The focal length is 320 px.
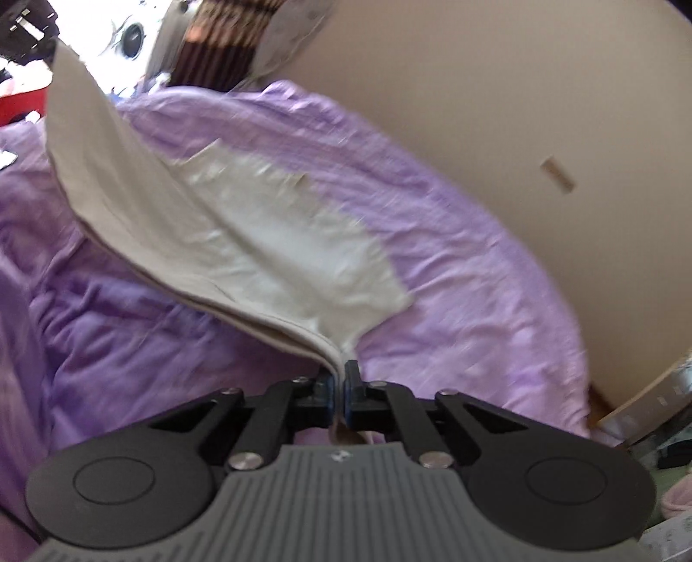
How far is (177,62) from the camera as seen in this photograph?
130.2 cm

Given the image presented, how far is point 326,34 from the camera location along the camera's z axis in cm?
168.6

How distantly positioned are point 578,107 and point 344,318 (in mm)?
2033

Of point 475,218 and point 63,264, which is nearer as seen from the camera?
point 63,264

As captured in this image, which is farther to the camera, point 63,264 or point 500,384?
point 500,384

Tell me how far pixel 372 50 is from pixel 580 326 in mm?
2419

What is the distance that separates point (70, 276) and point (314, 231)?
1.448 feet

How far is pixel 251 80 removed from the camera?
1.845m

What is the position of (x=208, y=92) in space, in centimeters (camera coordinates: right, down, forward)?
(-37.1, -55.1, 73.0)

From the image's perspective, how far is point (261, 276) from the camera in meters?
0.471

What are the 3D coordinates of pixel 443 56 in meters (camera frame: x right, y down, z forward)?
(0.630, -1.437, 1.542)

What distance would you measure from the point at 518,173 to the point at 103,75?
9.948ft

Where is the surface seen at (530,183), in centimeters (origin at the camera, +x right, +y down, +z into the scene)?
(118.7, -66.8, 171.3)

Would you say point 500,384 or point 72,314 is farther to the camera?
point 500,384

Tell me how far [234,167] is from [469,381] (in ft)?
2.061

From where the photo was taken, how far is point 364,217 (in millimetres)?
738

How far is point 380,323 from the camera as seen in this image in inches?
21.39

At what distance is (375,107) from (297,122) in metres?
1.235

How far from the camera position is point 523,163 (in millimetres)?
1677

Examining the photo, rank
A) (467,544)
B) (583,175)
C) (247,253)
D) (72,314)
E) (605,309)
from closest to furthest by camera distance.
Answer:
(467,544) < (72,314) < (247,253) < (583,175) < (605,309)

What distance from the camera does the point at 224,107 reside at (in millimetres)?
709

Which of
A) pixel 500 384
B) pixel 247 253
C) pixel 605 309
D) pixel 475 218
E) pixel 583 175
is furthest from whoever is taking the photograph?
pixel 605 309

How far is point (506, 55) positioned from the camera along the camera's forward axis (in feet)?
4.531
